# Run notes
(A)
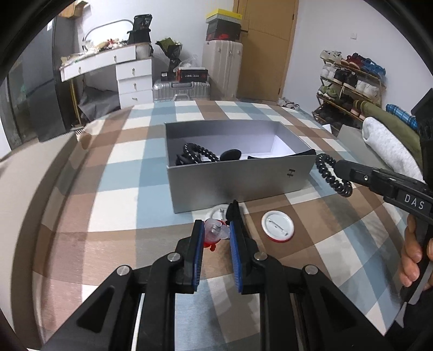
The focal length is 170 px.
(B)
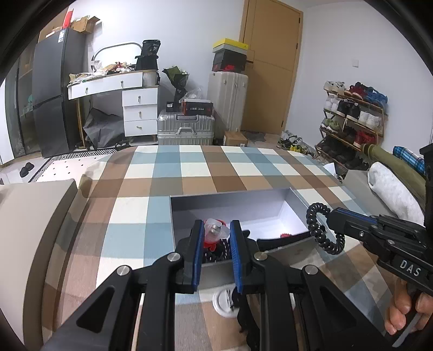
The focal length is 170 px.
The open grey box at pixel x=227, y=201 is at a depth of nine inches.
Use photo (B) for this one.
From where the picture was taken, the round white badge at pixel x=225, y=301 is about six inches away.
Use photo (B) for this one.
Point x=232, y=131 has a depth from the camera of sixty-three inches.
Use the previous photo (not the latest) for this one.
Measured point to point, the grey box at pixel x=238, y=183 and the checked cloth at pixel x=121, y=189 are six inches apart.
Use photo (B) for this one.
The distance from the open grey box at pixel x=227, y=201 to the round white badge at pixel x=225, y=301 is five inches.
